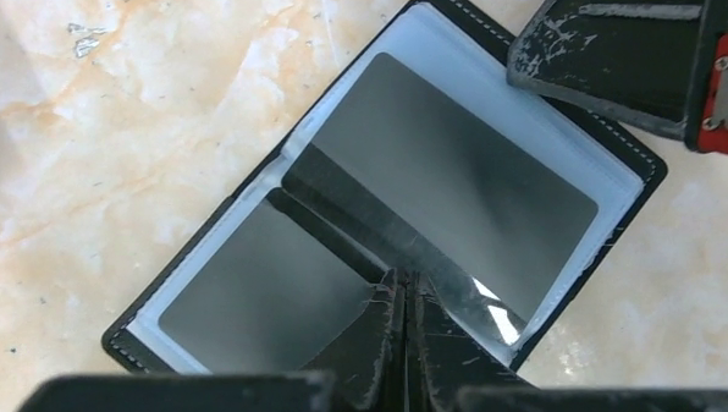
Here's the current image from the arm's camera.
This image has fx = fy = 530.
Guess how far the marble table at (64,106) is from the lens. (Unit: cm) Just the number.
17.8
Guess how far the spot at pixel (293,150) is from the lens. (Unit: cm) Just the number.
16.3
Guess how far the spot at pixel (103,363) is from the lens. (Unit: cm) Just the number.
16.6
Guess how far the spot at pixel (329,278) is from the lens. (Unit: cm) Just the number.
15.7
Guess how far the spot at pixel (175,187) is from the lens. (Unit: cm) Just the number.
17.4
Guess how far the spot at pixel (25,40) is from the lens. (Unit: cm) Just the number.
18.1
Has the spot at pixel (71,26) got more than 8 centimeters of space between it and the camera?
Yes
